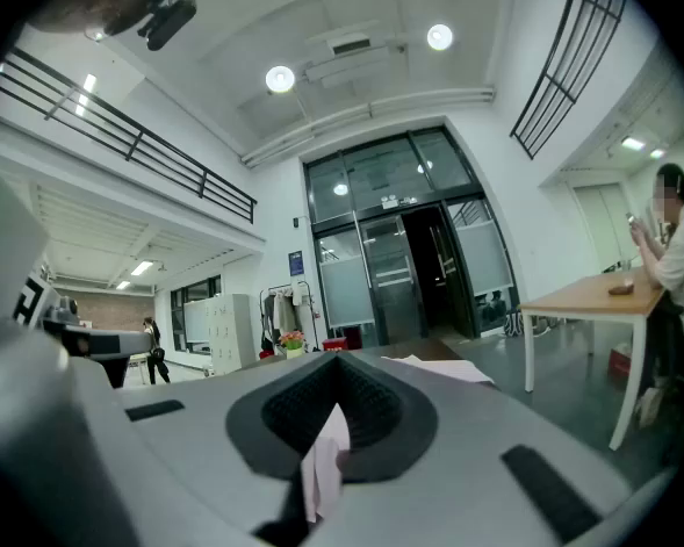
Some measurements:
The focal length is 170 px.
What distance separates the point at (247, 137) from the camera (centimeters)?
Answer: around 333.7 centimeters
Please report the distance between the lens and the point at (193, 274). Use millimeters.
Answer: around 4155 millimeters
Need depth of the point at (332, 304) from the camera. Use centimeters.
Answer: around 328.8 centimeters
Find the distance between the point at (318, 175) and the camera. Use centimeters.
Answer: around 377.5 centimeters
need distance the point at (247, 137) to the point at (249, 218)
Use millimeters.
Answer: around 2200 millimeters
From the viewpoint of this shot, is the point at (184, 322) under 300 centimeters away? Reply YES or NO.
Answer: NO
